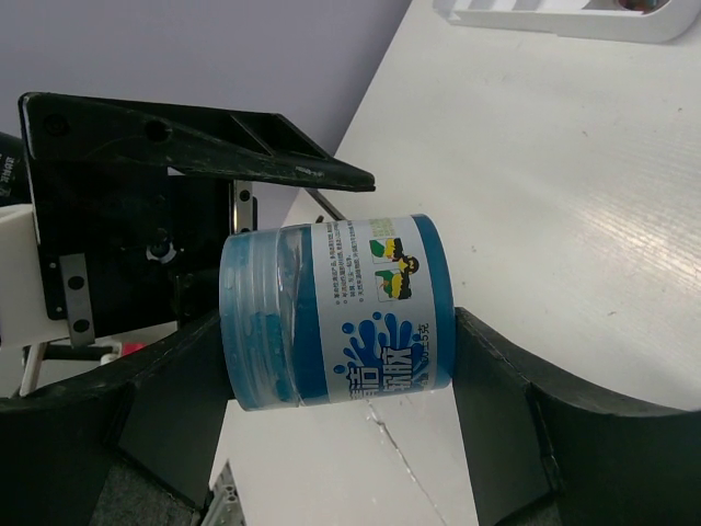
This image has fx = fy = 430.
Jaw opening for the blue-lidded tub in mm?
About 68 millimetres.
Let me know the depth of the blue-lidded tub. Give it in mm.
I'd estimate 125 millimetres.
